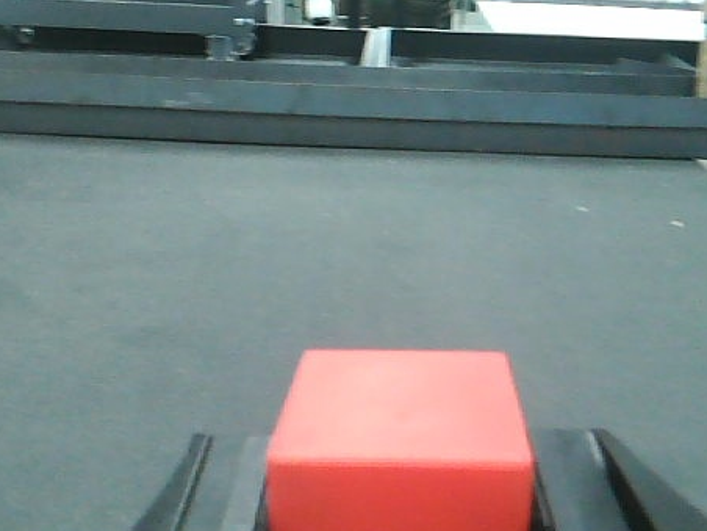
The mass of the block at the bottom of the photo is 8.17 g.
Q1. Compare the depth of the spot at x=402, y=517 and the spot at x=293, y=279; which is closer to the camera?
A1. the spot at x=402, y=517

Q2. Of the spot at x=526, y=138 and the spot at x=221, y=295, which sits deeper in the scene?
A2. the spot at x=526, y=138

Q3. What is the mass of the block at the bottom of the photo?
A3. 8.17 g

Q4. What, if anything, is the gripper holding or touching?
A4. A red block sits between the gripper's dark fingers.

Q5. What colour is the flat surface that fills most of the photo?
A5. Dark grey

Q6. What's the camera's distance to the spot at x=551, y=270? Give it in cm. Roughly is fine.
A6. 69 cm

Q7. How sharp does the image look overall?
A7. The image is rather soft and slightly blurry, with little fine detail.

Q8. Is the spot at x=501, y=339 further back in the scene than the spot at x=365, y=115? Return a boolean.
A8. false

